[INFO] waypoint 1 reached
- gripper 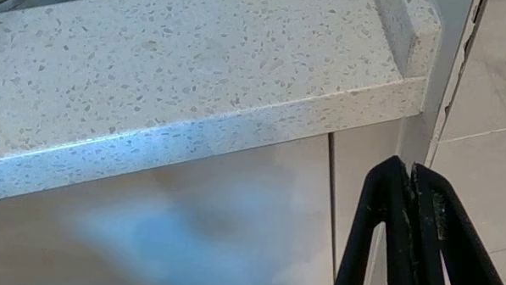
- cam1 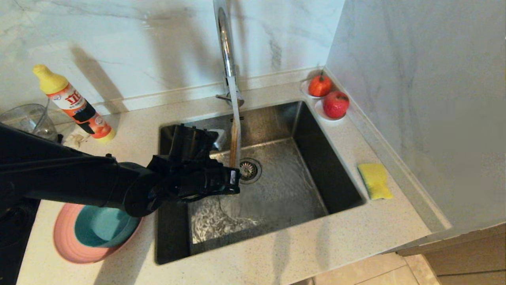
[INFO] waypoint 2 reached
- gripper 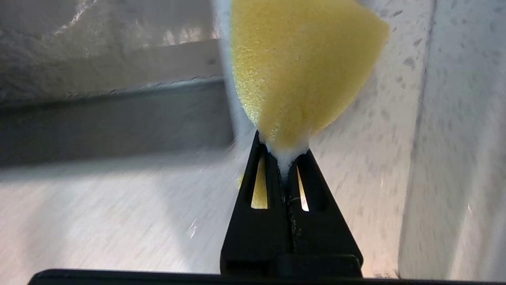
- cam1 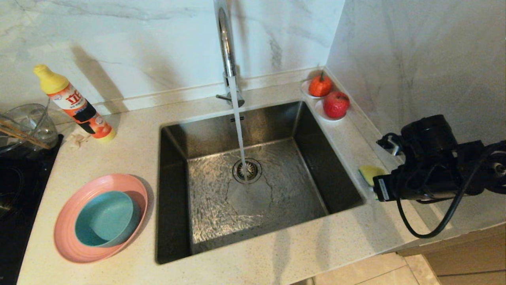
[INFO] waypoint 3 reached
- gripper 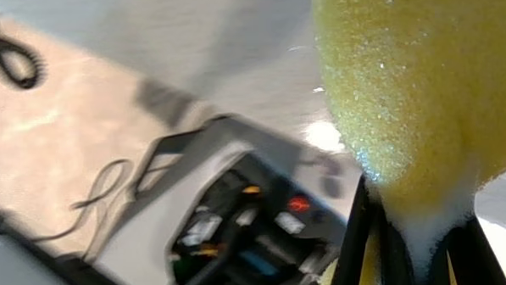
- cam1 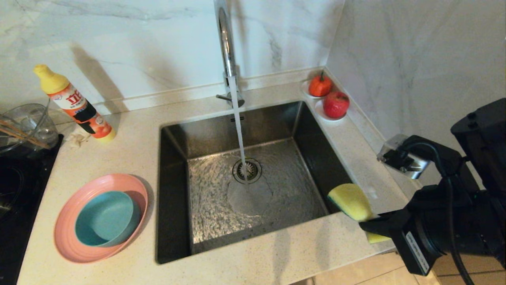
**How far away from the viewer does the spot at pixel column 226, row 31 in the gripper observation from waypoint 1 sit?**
Roughly 32.4 cm.

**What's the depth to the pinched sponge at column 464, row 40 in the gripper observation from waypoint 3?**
Roughly 8.4 cm.

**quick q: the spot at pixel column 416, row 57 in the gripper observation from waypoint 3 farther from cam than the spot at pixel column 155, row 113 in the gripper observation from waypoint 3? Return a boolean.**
False

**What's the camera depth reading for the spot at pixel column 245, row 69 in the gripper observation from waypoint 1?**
Roughly 30.9 cm.

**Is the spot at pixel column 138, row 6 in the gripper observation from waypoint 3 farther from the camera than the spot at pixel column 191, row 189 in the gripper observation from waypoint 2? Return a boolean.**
True

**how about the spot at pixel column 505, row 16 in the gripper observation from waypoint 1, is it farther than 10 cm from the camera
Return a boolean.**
True

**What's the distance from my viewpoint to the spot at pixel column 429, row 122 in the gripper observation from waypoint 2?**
Roughly 12.2 cm.

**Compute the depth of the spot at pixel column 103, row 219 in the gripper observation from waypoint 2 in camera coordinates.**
Roughly 15.4 cm.

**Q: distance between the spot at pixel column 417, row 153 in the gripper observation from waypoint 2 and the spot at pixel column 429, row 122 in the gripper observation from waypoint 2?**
Roughly 1.9 cm.

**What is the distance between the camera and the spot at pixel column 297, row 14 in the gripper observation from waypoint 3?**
Roughly 27.8 cm.

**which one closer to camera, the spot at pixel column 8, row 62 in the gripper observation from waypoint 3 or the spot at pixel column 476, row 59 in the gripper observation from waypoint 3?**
The spot at pixel column 476, row 59 in the gripper observation from waypoint 3.

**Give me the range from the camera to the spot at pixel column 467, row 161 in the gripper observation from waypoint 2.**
Roughly 10.8 cm.

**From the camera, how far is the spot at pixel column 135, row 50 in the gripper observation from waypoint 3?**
Roughly 31.7 cm.

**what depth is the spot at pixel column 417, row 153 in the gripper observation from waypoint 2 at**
Roughly 13.2 cm.

